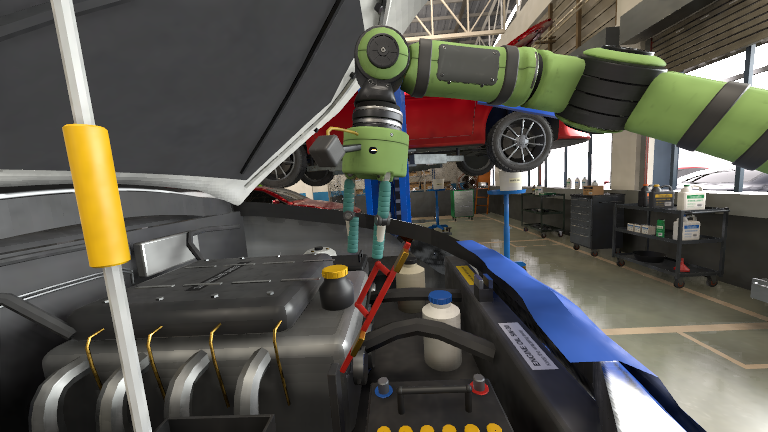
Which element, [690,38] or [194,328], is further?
[690,38]

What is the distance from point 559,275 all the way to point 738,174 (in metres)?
2.035

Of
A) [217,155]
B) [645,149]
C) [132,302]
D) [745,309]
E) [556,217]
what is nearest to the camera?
[132,302]

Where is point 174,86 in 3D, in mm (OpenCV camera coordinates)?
(-493, -305, 639)

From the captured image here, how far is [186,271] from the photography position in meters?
0.848

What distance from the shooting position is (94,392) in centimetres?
58.3

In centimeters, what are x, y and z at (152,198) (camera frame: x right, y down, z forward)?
(-79.6, -6.0, 93.4)

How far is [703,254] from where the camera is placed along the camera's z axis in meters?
3.220

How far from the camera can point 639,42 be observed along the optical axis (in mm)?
3803

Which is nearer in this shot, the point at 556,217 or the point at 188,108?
the point at 188,108

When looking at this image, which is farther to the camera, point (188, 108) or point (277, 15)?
point (188, 108)

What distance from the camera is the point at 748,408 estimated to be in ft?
4.849

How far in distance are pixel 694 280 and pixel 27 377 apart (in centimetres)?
508.9

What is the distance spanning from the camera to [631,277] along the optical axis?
333.8cm

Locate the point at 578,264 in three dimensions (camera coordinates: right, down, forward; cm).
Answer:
(281.1, 70.1, 392.6)

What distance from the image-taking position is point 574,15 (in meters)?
5.263

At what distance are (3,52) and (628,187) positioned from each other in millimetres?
5666

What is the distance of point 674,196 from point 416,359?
443.0 centimetres

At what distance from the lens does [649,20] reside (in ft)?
11.204

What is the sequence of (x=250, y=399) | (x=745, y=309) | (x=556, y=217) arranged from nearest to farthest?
(x=250, y=399) → (x=745, y=309) → (x=556, y=217)

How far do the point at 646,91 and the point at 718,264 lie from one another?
4524 mm

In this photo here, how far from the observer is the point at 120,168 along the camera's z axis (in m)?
0.741

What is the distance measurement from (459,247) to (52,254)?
125.2 centimetres
